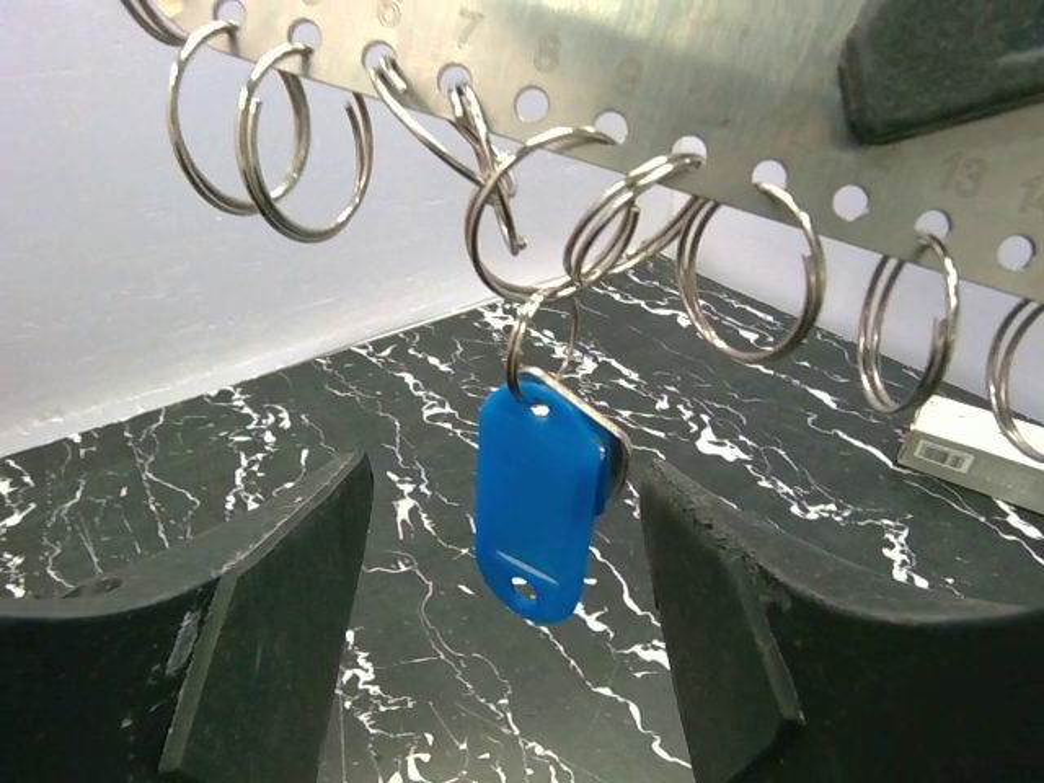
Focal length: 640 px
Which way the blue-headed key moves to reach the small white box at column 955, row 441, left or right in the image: right.
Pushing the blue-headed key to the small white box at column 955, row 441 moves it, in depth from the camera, farther
